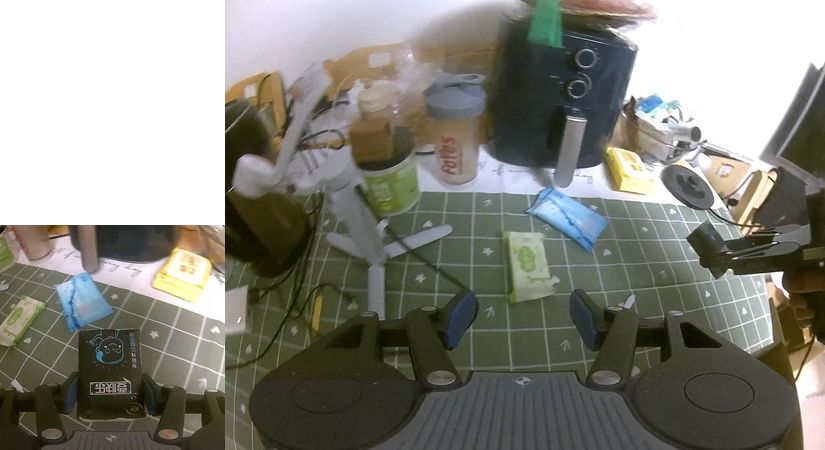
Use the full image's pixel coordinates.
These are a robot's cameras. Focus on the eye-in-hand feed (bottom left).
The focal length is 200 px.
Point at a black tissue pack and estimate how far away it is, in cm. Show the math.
Location: (110, 371)
Opposite edges: (78, 374), (142, 374)
Apparent size = 142 - 78 = 64 px
True size: about 4.4 cm
Depth = focal length * true size / apparent size = 200 * 4.4 / 64 = 13.8 cm
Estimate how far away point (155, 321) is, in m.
0.325
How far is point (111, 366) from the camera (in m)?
0.134
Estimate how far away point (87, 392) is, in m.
0.127
